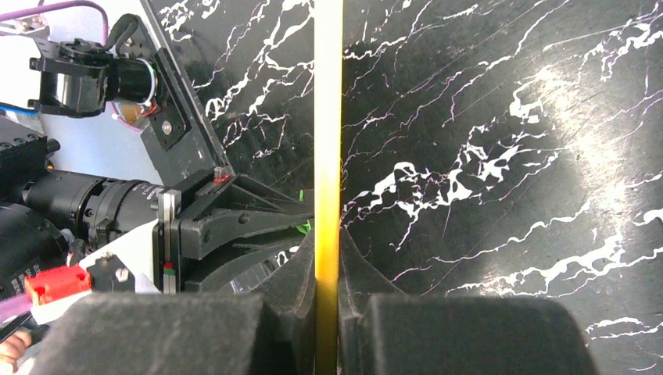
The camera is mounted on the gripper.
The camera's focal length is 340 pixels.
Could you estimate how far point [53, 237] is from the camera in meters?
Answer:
around 0.20m
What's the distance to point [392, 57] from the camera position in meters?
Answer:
around 0.32m
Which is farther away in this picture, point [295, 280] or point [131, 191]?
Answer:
point [131, 191]
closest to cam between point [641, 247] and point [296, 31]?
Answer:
point [641, 247]
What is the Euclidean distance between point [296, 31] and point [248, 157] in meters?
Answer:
around 0.16m
